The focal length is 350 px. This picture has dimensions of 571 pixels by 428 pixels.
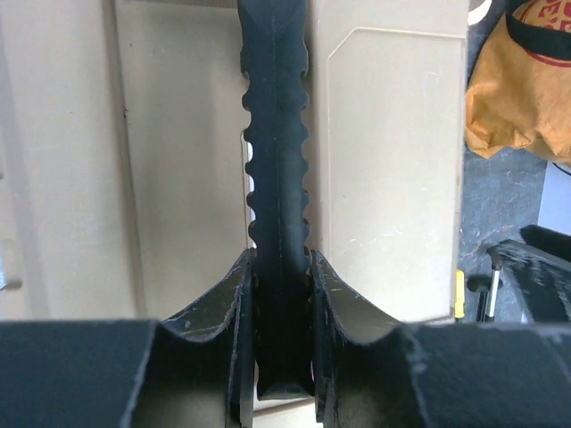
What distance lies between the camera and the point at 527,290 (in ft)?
0.78

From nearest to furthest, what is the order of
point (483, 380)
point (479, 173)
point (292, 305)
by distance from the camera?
point (483, 380)
point (292, 305)
point (479, 173)

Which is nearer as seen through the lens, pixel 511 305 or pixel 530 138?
pixel 530 138

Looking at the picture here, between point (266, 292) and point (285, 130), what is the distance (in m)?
0.06

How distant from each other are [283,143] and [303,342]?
75 millimetres

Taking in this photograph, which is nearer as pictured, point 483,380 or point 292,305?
point 483,380

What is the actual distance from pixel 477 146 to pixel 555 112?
0.11 m

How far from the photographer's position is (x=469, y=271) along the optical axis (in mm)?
606

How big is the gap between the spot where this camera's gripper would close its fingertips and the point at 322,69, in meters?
0.09

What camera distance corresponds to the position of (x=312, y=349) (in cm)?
12.9

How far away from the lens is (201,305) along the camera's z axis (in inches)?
3.56

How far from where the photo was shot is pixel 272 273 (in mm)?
132

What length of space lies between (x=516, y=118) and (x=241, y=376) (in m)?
0.56

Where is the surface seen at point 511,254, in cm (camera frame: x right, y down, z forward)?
(15.4, 2.8, 24.2)

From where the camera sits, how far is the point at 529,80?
475 millimetres

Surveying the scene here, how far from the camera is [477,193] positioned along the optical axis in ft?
1.93

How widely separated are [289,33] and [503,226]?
64.4cm

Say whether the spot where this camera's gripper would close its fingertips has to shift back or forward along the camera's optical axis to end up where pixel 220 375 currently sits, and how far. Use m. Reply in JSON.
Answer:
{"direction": "back", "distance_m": 0.089}

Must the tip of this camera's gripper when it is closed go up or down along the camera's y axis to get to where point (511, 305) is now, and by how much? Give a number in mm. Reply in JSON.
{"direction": "down", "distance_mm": 159}

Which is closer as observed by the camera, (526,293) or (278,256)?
(278,256)

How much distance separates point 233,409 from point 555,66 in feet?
1.89

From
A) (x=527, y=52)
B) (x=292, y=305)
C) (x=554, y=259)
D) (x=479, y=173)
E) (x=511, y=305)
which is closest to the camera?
(x=292, y=305)

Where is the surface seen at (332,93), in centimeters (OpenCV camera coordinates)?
(1.9, -5.6, 16.0)

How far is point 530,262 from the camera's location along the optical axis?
23.4 centimetres

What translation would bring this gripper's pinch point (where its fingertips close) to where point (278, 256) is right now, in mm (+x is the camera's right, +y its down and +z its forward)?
(-3, -4, -17)

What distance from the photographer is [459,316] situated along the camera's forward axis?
58.6 centimetres

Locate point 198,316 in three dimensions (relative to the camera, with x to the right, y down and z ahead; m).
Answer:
(-0.022, 0.024, 0.083)
